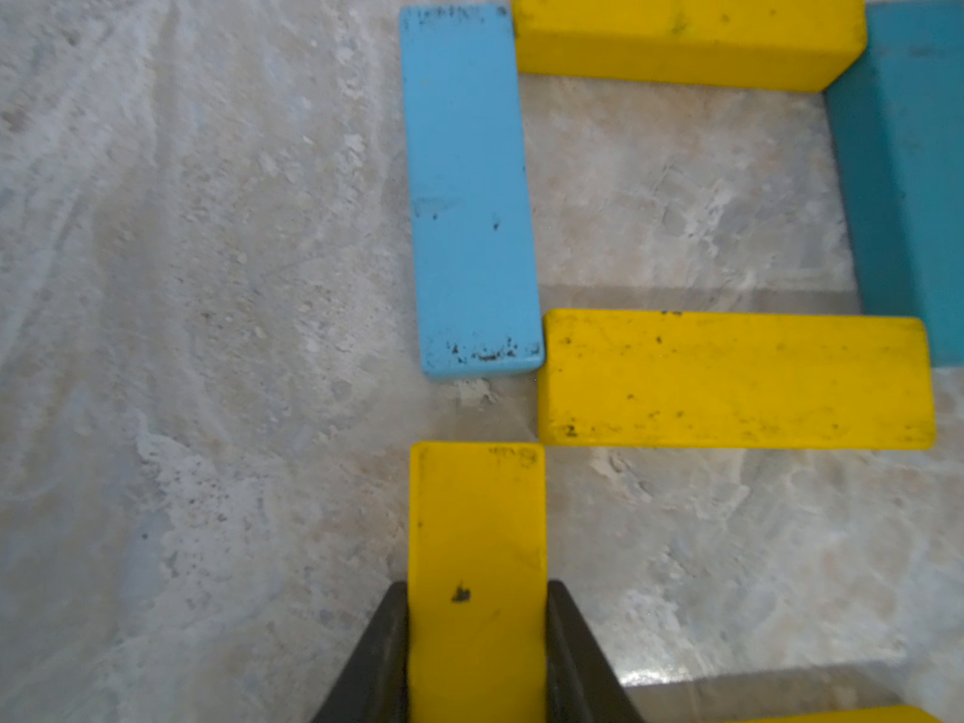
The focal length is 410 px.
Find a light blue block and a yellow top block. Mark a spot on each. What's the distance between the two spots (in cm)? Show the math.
Light blue block: at (476, 279), depth ≈ 9.4 cm
Yellow top block: at (745, 43), depth ≈ 10.2 cm
Gap in the image plane ≈ 8.9 cm
Depth gap = 10.2 − 9.4 = 0.8 cm
Straight-line distance = √(gap in the image plane² + depth gap²) = √(8.9² + 0.8²) = 8.9 cm
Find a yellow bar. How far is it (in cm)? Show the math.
Position in the image: (644, 378)
Edge pixels: (539, 377), (930, 383)
Size in the image = √((930 − 539)² + (383 − 377)²) = 391 px
Physical size ≈ 9.2 cm
Distance = focal length × physical size / size in the image = 410 × 9.2 / 391 = 9.6 cm
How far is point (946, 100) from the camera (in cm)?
10.3
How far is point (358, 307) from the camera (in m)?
0.107
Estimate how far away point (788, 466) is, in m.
0.107
